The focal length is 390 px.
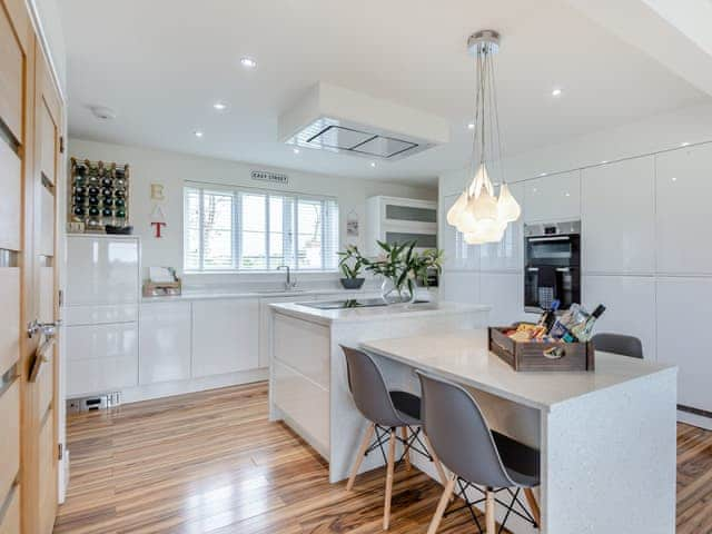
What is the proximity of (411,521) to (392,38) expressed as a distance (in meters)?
2.46

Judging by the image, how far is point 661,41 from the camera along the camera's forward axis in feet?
5.65

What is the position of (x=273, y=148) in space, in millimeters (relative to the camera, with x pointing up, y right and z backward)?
(1223, -856, -4035)

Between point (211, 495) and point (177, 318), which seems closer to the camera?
point (211, 495)

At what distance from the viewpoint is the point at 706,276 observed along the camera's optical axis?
2.91 m

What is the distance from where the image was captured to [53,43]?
1723 millimetres

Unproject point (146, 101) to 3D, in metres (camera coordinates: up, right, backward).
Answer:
(1.22, -1.55, -2.90)

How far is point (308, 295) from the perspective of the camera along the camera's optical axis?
14.7 feet

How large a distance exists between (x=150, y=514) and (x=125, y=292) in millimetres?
2076

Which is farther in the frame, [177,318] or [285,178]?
[285,178]

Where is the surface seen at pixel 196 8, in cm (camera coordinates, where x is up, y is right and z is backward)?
(122, -76, -185)

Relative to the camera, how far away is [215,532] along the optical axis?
1.83 metres

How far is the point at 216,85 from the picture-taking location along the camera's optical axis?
2627mm

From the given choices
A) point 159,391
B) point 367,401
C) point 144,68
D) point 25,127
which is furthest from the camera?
point 159,391

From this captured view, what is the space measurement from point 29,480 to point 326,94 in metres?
2.43

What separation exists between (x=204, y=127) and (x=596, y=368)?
11.1ft

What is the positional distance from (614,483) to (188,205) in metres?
4.36

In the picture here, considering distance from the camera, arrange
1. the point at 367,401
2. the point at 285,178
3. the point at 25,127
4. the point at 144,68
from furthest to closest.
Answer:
the point at 285,178 > the point at 144,68 > the point at 367,401 > the point at 25,127

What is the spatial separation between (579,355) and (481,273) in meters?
3.17

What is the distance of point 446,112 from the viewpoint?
310 centimetres

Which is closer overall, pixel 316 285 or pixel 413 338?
pixel 413 338

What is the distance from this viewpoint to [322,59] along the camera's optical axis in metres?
2.30

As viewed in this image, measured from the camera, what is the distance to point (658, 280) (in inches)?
125
